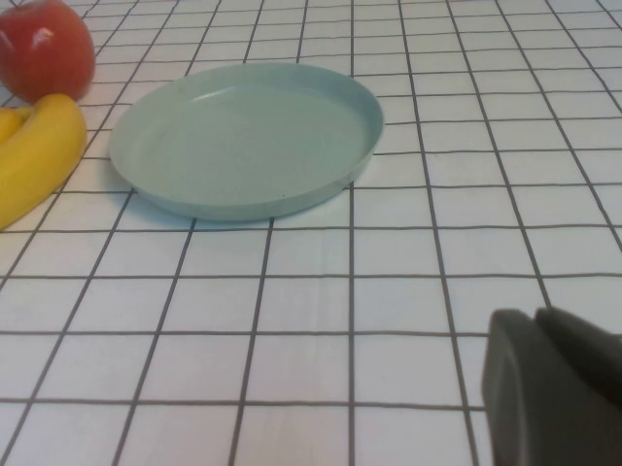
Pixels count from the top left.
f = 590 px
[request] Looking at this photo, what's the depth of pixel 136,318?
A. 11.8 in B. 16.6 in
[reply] A. 11.8 in
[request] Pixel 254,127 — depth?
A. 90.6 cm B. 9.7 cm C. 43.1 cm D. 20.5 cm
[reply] C. 43.1 cm
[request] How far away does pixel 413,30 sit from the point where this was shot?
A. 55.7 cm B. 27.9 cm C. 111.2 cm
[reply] A. 55.7 cm
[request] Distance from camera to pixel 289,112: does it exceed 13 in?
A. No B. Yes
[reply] B. Yes
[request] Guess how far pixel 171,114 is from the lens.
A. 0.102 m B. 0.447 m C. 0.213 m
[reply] B. 0.447 m
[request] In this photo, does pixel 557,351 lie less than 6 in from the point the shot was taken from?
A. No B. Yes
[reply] B. Yes
